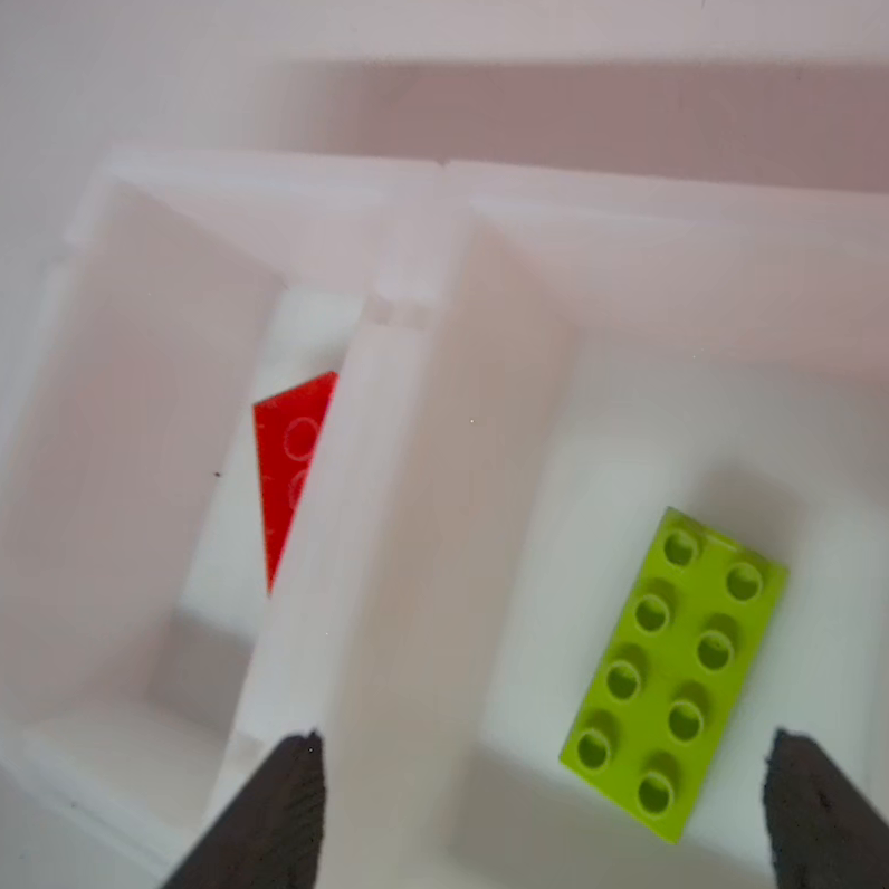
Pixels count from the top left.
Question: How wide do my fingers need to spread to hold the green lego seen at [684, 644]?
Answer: about 0.031 m

